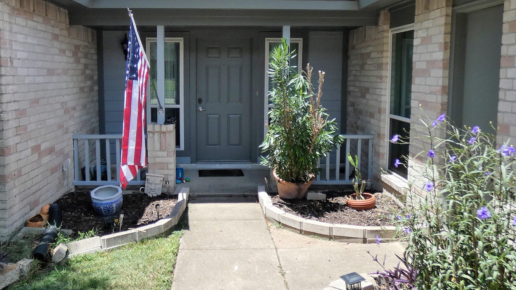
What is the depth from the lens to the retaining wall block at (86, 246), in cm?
385.7
